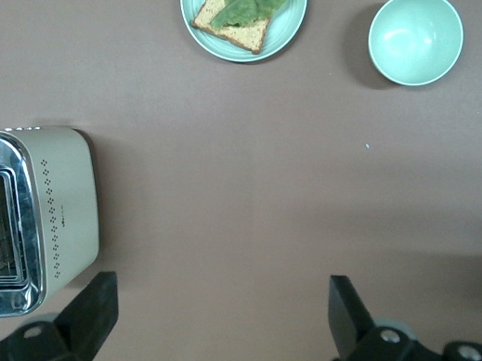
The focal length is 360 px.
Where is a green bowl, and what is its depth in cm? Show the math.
Position in the image: (414, 37)
Opposite edges: (368, 38), (462, 38)
Size in pixels = 462 - 368 = 94 px
Actual size ≈ 13.5 cm
Depth = focal length · actual size / size in pixels = 360 · 13.5 / 94 = 51.7 cm
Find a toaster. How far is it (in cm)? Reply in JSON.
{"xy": [25, 220], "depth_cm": 46.5}
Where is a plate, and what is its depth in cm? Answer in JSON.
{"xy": [293, 18], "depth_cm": 56.6}
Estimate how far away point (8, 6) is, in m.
0.607
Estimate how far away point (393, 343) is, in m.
0.101
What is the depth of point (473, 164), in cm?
58.6
